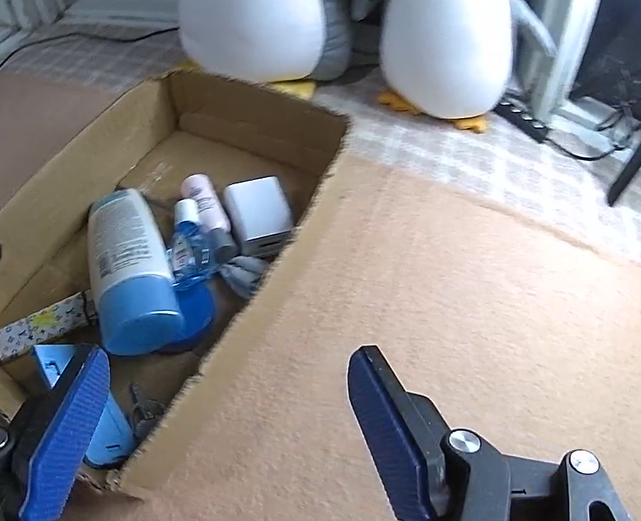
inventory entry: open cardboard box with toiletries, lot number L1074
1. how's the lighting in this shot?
it's bright, with the right side looking a bit washed out.
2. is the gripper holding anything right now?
no, nothing between its jaws
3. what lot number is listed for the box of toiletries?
the lot number listed is L1074.
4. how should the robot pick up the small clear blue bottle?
gently around its body, keeping it upright
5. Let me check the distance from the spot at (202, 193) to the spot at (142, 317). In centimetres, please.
10.8
